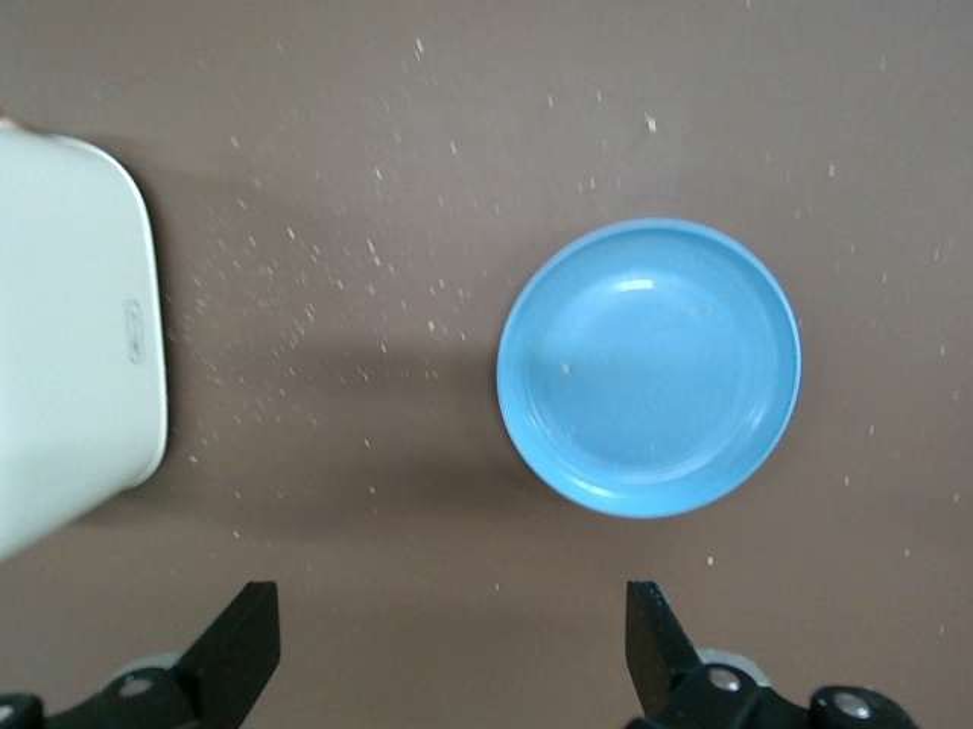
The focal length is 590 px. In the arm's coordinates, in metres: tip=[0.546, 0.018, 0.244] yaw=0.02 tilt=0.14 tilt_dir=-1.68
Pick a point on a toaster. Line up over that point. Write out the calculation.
Toaster: at (70, 334)
Spot straight below the gripper: (482, 378)
Gap right in the image ≈ -0.212 m
Gap up in the image ≈ 0.052 m
Image right, in the arm's axes = (cos(yaw), sin(yaw)) = (cos(0.02), sin(0.02)) = (1.000, 0.020)
Image up, in the arm's axes = (-sin(yaw), cos(yaw)) = (-0.020, 1.000)
Move = gap right × image right + gap up × image up = -0.212 × (1.000, 0.020) + 0.052 × (-0.020, 1.000) = (-0.213, 0.048) m
New position = tip + move = (0.546, 0.018) + (-0.213, 0.048) = (0.333, 0.066) m
Distance to move = √((-0.213)² + 0.048²) = 0.218 m
Lined up already (within 0.02 m)? 0.218 ≥ 0.02, so no
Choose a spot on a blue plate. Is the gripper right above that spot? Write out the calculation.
Blue plate: at (649, 369)
Spot straight below the gripper: (482, 378)
Gap right in the image ≈ 0.115 m
Gap up in the image ≈ 0.006 m
Image right, in the arm's axes = (cos(yaw), sin(yaw)) = (cos(0.02), sin(0.02)) = (1.000, 0.020)
Image up, in the arm's axes = (-sin(yaw), cos(yaw)) = (-0.020, 1.000)
Move = gap right × image right + gap up × image up = 0.115 × (1.000, 0.020) + 0.006 × (-0.020, 1.000) = (0.115, 0.008) m
New position = tip + move = (0.546, 0.018) + (0.115, 0.008) = (0.661, 0.026) m
Distance to move = √(0.115² + 0.008²) = 0.115 m
Lined up (within 0.02 m)? 0.115 ≥ 0.02, so no
